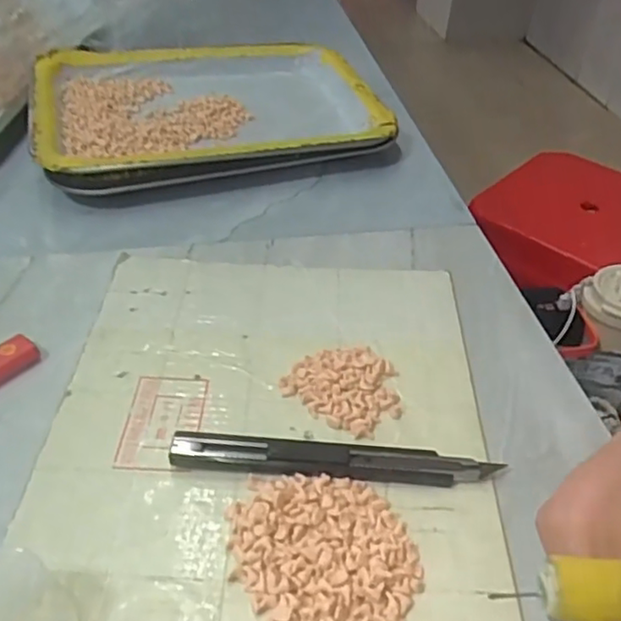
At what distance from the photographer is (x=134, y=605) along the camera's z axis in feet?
0.77

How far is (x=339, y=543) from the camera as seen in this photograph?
25.2 cm

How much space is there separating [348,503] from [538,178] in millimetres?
918

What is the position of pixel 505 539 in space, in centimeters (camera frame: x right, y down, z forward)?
(8.0, 9.4, 26.0)

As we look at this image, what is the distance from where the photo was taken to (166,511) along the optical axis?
0.866 feet

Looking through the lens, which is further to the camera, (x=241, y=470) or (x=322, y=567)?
(x=241, y=470)

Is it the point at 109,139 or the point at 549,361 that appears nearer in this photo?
the point at 549,361

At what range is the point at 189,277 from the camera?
0.38m

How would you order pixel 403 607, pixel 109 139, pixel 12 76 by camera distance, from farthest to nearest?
1. pixel 12 76
2. pixel 109 139
3. pixel 403 607

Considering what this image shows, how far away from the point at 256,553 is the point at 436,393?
12.2cm

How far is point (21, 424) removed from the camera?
11.69 inches

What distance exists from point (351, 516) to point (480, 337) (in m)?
0.14

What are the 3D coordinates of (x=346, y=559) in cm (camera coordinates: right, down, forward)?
(1.4, 9.7, 24.8)

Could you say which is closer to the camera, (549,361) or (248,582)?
(248,582)

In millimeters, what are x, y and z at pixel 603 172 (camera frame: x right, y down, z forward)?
(478, -225, 1037)

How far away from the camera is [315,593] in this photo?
0.778 feet

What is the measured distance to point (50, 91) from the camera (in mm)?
487

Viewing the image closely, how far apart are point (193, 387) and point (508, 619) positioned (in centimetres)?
17.1

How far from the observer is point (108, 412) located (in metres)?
0.30

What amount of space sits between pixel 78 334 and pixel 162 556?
141mm

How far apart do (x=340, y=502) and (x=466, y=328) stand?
0.436 feet

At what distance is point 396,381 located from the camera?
0.32m

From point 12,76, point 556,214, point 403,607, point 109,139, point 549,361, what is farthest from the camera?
point 556,214
